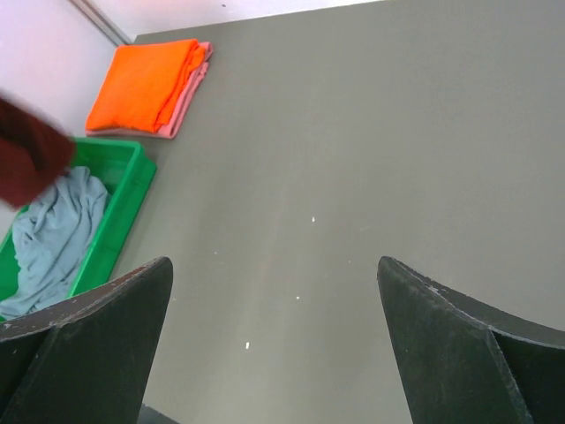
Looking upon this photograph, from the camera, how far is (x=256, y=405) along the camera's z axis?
0.41 meters

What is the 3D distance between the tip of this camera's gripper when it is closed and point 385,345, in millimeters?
290

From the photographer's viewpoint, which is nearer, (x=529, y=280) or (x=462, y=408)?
(x=462, y=408)

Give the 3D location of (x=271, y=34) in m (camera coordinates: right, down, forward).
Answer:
(-0.021, -0.342, 0.654)

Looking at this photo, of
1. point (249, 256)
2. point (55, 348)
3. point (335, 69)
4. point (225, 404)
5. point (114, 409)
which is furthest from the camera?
point (335, 69)

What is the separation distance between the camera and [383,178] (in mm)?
458

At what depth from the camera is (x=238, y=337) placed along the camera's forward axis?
0.45 metres

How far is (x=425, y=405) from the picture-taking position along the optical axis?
4.02 inches

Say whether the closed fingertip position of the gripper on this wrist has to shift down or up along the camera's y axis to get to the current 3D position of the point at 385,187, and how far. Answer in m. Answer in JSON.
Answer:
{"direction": "up", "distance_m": 0.056}

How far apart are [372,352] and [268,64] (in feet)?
1.67

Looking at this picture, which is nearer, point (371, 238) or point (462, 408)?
point (462, 408)

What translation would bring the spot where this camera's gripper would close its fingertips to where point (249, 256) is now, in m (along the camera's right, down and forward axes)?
(-0.043, 0.039, 0.344)

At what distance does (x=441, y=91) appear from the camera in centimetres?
47.3

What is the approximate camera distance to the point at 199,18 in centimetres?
74.6

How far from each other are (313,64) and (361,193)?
260 millimetres

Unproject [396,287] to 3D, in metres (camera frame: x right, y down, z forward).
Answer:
(0.042, 0.027, 0.127)

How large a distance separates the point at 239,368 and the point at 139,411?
1.136 feet

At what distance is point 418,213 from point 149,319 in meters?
0.37

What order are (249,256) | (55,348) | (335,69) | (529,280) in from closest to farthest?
1. (55,348)
2. (529,280)
3. (249,256)
4. (335,69)

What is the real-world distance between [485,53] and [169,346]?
59.9 centimetres

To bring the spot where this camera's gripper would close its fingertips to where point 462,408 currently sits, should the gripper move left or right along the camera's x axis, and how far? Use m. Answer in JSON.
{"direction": "right", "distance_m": 0.047}

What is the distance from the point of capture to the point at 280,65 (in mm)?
614

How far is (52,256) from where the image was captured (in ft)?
1.93

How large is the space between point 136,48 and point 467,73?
672 millimetres

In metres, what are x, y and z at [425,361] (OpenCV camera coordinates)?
(0.043, 0.044, 0.102)

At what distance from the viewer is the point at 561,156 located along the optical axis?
0.39 meters

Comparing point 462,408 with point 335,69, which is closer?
point 462,408
